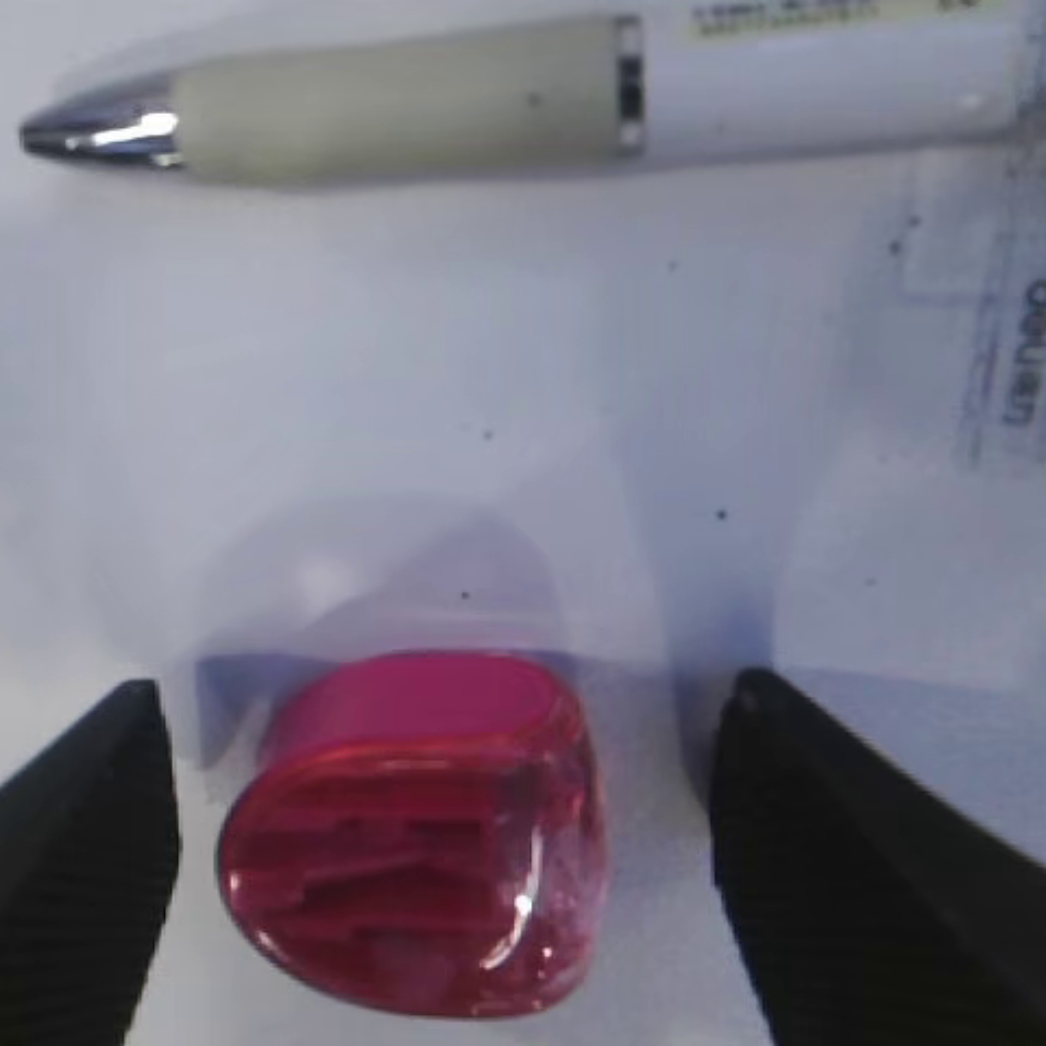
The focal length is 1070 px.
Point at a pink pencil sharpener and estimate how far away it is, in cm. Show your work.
Location: (415, 842)
Edges: (221, 834), (604, 834)
Apparent span = 604 − 221 = 383 px
Physical span ≈ 4.0 cm
Distance from the camera = focal length × physical span / apparent span = 1070 × 4.0 / 383 = 11.2 cm
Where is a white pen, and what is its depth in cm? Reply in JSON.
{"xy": [576, 99], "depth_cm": 8.9}
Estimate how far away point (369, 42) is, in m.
0.098
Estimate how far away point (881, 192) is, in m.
0.098
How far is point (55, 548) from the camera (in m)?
0.122
